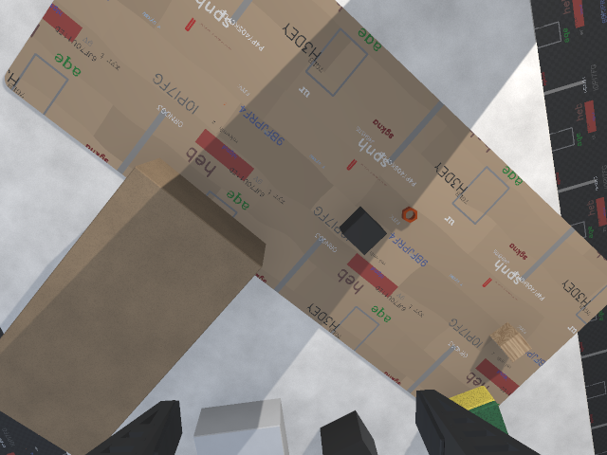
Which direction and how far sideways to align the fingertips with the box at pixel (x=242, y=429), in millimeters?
left by 50
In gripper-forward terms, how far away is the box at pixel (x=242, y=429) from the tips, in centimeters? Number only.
25.5
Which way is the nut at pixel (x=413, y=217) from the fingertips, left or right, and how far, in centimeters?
right by 11.3
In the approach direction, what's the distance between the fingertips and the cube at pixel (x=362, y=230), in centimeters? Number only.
25.9
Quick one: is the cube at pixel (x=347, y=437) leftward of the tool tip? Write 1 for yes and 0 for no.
0
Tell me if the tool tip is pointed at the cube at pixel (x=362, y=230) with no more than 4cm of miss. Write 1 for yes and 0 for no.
0
